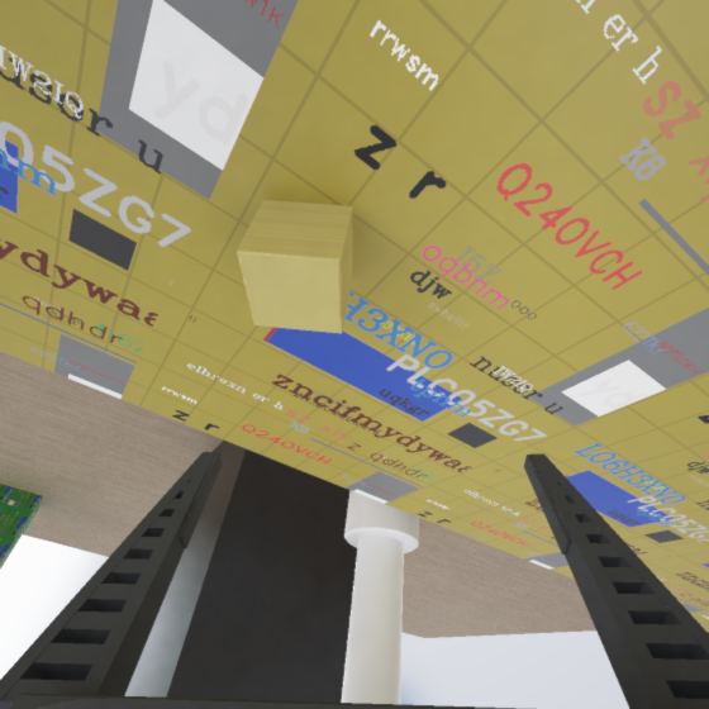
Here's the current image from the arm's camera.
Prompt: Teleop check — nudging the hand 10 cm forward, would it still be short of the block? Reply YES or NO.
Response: NO

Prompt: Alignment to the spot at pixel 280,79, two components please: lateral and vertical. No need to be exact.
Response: Left by 4 cm, up by 11 cm

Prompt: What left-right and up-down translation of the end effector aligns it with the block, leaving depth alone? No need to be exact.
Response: Left by 3 cm, up by 4 cm

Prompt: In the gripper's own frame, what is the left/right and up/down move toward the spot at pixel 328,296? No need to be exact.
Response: Left by 2 cm, up by 3 cm

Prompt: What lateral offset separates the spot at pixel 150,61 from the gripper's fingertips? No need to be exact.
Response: Left by 9 cm

